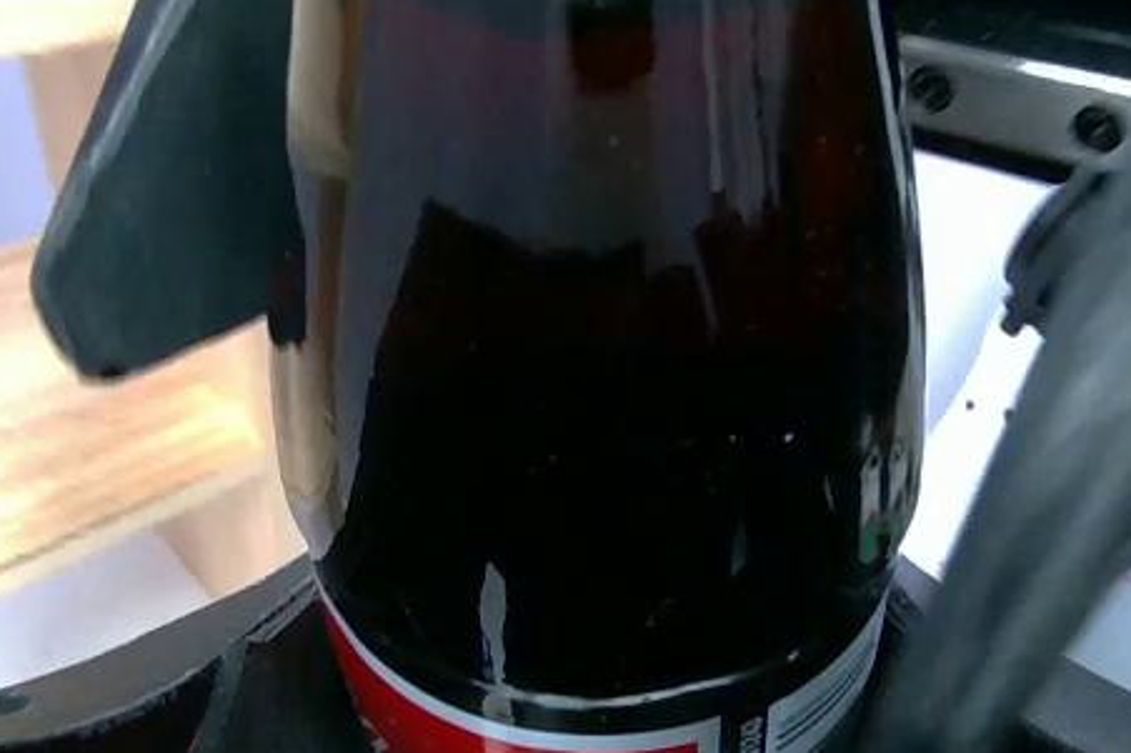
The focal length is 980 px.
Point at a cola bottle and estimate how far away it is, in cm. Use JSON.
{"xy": [601, 379], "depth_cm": 6.2}
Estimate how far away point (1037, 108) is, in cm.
12.1
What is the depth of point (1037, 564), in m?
0.060
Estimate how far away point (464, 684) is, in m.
0.078
